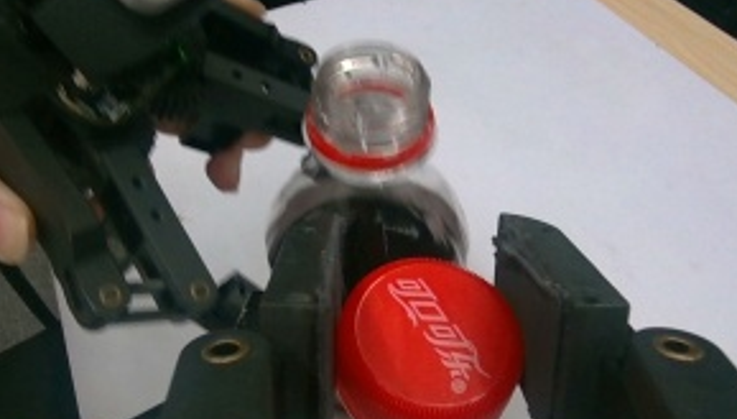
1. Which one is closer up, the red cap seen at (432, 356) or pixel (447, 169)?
the red cap seen at (432, 356)
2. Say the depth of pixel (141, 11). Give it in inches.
4 in
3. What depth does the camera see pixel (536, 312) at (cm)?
8 cm
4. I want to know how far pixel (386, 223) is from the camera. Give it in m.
0.15 m
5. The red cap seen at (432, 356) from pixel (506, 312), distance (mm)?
15 mm
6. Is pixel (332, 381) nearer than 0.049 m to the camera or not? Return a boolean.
false
